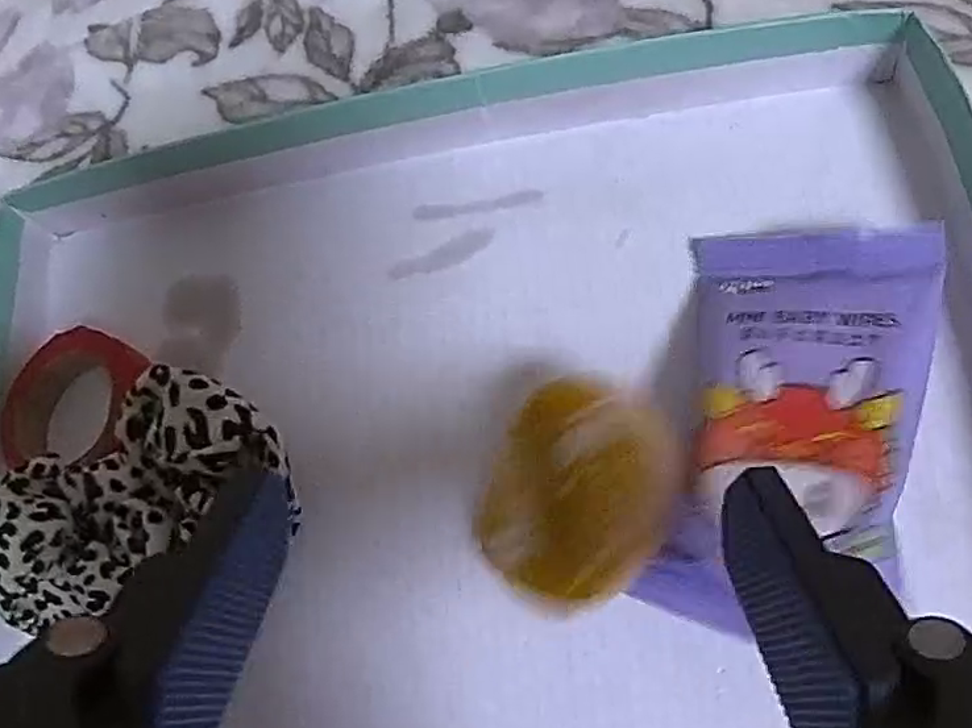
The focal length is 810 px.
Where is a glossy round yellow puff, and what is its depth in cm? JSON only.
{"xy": [581, 496], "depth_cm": 17.3}
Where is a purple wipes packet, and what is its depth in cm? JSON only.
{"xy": [814, 331], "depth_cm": 17.6}
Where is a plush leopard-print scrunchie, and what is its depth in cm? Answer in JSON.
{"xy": [75, 527], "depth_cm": 17.5}
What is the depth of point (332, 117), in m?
0.23
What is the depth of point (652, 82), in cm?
21.7
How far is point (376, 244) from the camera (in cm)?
23.1
